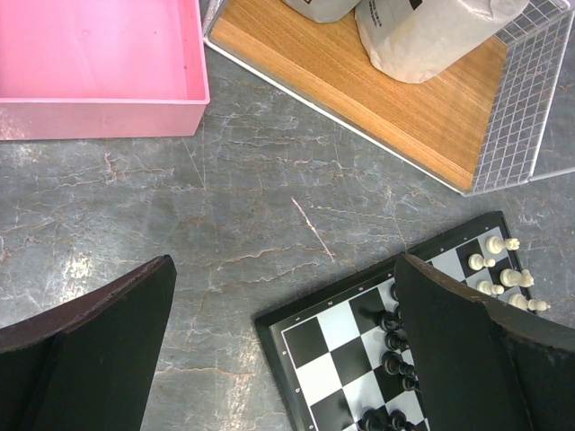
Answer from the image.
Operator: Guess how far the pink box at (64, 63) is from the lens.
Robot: 11.2 inches.
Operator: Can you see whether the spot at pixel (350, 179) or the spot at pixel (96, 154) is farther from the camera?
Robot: The spot at pixel (350, 179).
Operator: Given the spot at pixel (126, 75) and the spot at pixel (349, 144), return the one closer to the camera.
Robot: The spot at pixel (126, 75).
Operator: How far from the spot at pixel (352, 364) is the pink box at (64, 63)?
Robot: 12.8 inches.
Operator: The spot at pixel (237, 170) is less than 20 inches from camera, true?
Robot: Yes.
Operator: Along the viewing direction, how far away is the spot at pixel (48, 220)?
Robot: 10.7 inches.
